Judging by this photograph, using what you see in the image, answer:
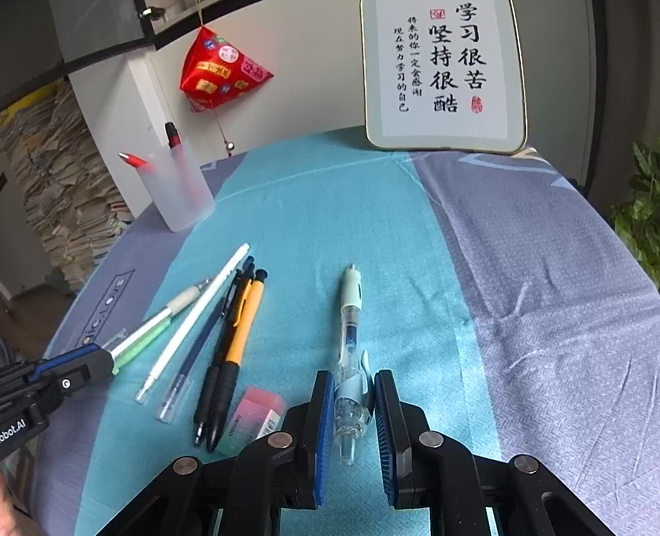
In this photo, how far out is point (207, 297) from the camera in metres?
0.221

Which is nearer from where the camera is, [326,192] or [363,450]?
[363,450]

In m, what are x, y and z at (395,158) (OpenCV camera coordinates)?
(0.071, -0.123, 0.331)

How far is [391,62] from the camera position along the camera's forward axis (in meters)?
0.318

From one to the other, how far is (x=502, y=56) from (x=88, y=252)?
152.3cm

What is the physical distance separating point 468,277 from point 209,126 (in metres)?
0.737

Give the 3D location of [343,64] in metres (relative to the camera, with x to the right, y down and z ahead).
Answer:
(0.020, -0.438, 0.571)

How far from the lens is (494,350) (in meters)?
0.137

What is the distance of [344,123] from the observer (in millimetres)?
666

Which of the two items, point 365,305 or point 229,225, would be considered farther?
point 229,225

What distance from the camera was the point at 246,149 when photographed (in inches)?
28.74

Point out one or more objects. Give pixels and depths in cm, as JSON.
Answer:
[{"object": "retractable pen", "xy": [351, 353], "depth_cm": 13.8}]

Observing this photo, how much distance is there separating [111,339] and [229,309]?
5.28 inches

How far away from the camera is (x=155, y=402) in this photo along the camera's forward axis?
16.5cm

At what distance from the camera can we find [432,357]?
0.472ft

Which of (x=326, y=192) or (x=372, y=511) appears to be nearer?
(x=372, y=511)

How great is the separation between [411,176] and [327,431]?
262mm

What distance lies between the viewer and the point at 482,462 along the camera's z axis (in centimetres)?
6.4
